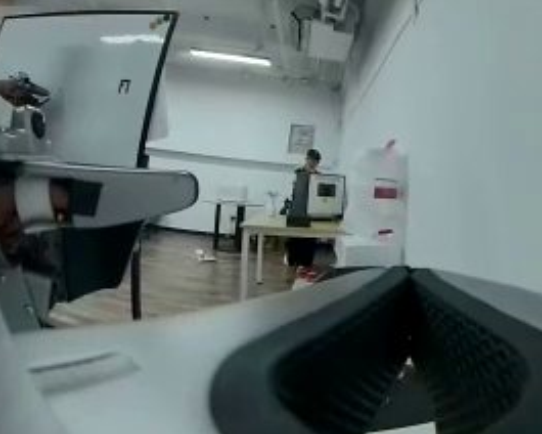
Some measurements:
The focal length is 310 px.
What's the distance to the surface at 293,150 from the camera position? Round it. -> 17 feet.
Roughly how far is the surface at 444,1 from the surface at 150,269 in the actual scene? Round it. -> 12 feet.
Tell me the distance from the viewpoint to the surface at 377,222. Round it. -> 5 feet.
